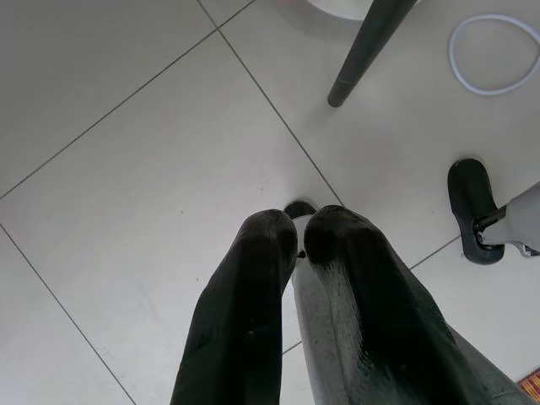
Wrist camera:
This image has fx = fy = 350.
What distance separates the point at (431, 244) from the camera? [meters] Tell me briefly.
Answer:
0.648 metres.
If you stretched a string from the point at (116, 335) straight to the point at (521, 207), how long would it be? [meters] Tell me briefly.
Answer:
About 0.733 metres.
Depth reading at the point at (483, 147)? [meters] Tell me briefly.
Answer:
I'd estimate 0.633 metres.
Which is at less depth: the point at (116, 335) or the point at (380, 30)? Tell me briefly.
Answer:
That would be the point at (380, 30).
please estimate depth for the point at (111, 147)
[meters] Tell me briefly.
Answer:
It's roughly 0.661 metres from the lens.
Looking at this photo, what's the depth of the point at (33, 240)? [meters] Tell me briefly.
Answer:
Somewhere near 0.686 metres.
